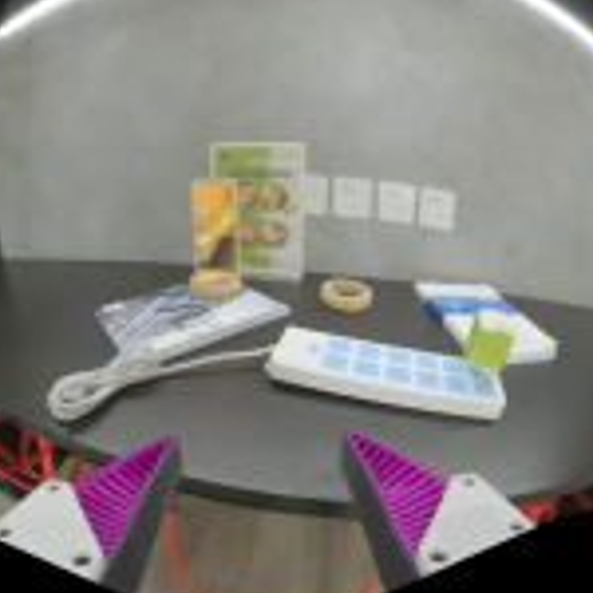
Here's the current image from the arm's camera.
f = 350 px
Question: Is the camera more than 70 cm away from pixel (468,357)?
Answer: no

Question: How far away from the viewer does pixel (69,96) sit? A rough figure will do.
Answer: 70 cm

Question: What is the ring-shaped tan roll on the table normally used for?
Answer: Sticking or masking things

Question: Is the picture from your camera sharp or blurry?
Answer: It is somewhat blurry and low in resolution, so fine print can't be read.

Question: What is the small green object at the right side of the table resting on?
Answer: The white power strip

